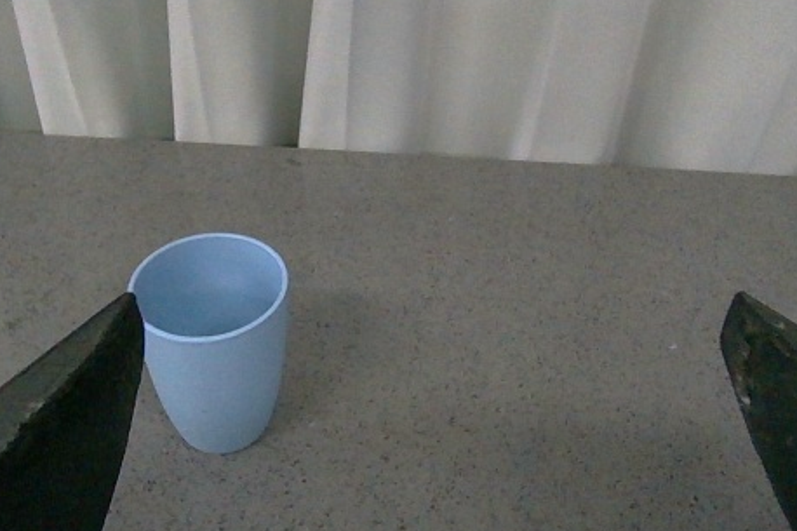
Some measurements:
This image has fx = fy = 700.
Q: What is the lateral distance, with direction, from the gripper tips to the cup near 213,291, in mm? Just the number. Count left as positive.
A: 92
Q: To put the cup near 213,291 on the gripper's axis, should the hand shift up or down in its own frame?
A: down
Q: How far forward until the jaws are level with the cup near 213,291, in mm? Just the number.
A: 229
